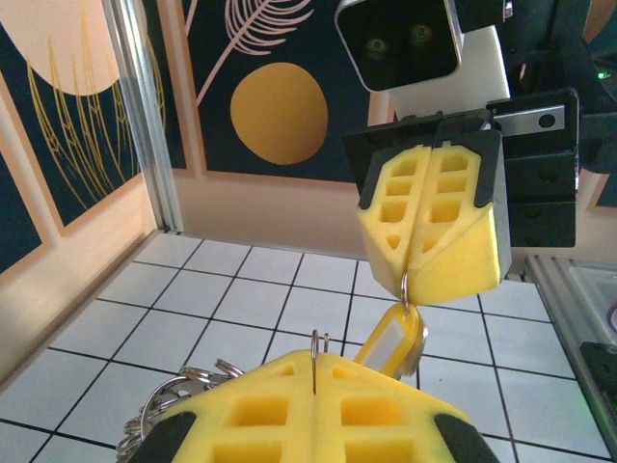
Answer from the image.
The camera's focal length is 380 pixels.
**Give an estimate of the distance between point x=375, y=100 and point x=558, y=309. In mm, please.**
439 mm

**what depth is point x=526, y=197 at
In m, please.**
0.172 m

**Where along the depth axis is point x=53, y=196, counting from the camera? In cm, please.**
54.5 cm

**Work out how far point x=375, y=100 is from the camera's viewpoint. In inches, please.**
24.7 in

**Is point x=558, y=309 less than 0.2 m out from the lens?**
no

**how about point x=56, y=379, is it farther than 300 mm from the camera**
yes

